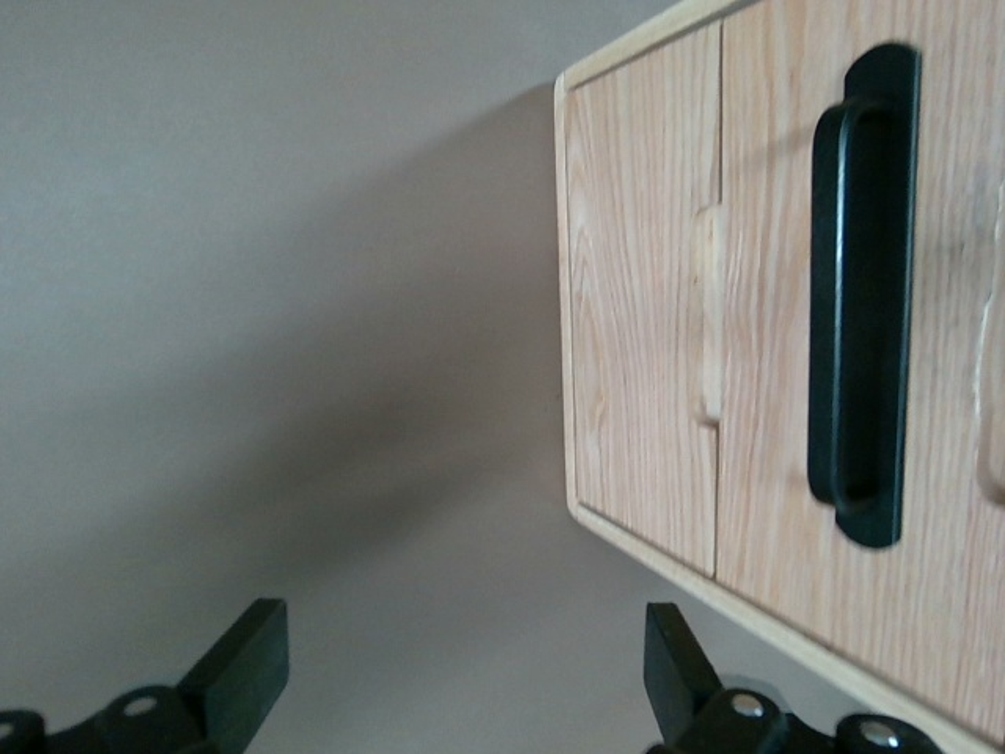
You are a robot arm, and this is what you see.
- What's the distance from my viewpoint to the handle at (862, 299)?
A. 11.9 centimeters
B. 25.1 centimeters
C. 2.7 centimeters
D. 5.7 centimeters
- B
